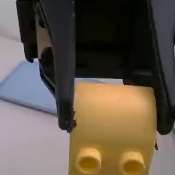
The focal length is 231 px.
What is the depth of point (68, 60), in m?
0.084
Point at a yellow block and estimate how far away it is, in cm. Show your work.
Position in the image: (112, 128)
Opposite edges: (69, 141), (154, 149)
Span in pixels = sqrt((154 - 69)**2 + (149 - 141)**2) = 85 px
Actual span ~ 3.1 cm
Distance = focal length * actual span / span in pixels = 231 * 3.1 / 85 = 8.4 cm
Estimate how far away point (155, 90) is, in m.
0.090
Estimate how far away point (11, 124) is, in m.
0.503
